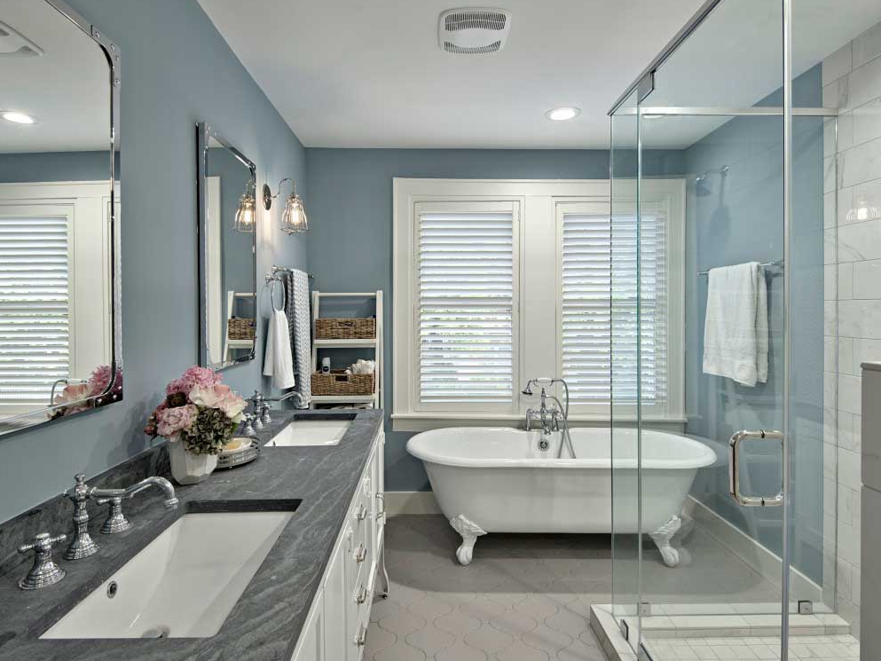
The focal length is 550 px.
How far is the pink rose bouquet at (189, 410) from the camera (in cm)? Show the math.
Endpoints: (210, 368), (168, 440)
Real size ≈ 23.6 cm
Size in the image = √((210 − 168)² + (440 − 368)²) = 83 px
Distance = focal length × real size ÷ size in the image = 550 × 23.6 ÷ 83 = 156.4 cm
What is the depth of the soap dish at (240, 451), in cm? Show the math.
Endpoints: (217, 461), (260, 450)
Real size ≈ 14.6 cm
Size in the image = √((260 − 217)² + (461 − 450)²) = 44 px
Distance = focal length × real size ÷ size in the image = 550 × 14.6 ÷ 44 = 182.5 cm
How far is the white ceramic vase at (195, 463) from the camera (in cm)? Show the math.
Endpoints: (168, 456), (218, 456)
Real size ≈ 14.2 cm
Size in the image = 218 − 168 = 50 px
Distance = focal length × real size ÷ size in the image = 550 × 14.2 ÷ 50 = 156.2 cm
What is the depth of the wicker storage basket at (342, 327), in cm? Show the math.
Endpoints: (315, 328), (376, 328)
Real size ≈ 41.5 cm
Size in the image = 376 − 315 = 61 px
Distance = focal length × real size ÷ size in the image = 550 × 41.5 ÷ 61 = 374.2 cm
